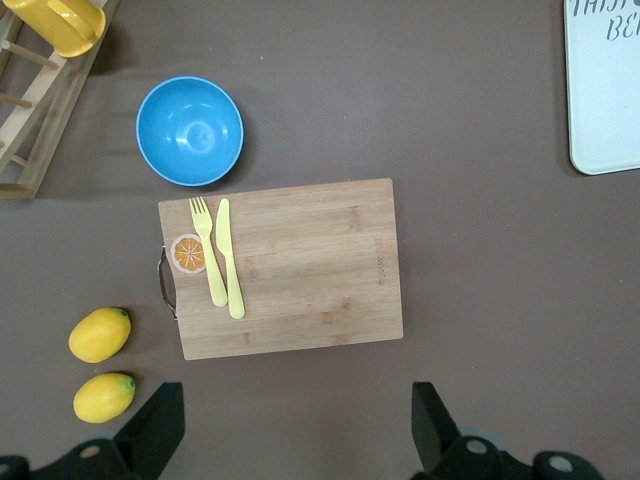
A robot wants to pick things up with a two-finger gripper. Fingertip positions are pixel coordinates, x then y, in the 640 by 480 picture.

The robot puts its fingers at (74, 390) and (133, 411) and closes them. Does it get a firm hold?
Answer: Yes

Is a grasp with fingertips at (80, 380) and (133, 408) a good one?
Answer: Yes

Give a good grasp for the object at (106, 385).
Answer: [[84, 374], [130, 413]]

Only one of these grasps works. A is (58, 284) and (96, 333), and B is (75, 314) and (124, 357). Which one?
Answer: B

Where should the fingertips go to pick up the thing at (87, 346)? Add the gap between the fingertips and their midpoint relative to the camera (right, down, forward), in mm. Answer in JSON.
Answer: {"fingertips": [[83, 309], [122, 356]], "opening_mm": 86, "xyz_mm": [-312, 126, 545]}

